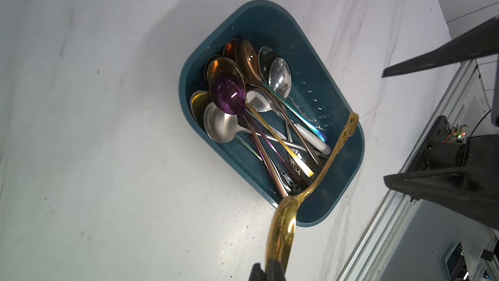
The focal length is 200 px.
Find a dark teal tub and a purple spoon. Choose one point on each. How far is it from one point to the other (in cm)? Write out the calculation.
Dark teal tub: at (262, 23), depth ~ 22.9 cm
Purple spoon: at (226, 86), depth ~ 21.6 cm
Offset across the image ~ 8.1 cm
Depth offset = 22.9 - 21.6 = 1.3 cm
Distance = sqrt(offset across the image**2 + depth offset**2) = sqrt(8.1**2 + 1.3**2) = 8.2 cm
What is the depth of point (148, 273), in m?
0.25
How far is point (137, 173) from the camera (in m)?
0.23
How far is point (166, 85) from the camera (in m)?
0.23
